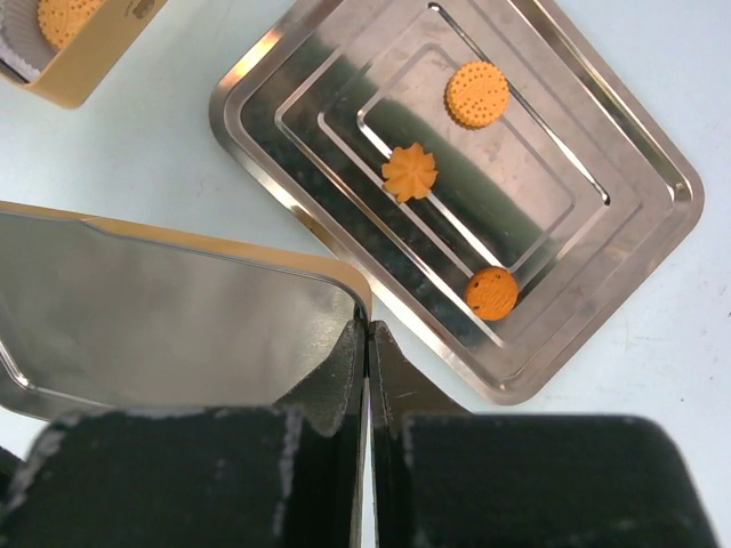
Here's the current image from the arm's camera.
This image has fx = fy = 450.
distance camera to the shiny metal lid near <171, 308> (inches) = 6
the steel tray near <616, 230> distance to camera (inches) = 15
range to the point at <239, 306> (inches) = 6
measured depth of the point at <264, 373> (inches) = 7
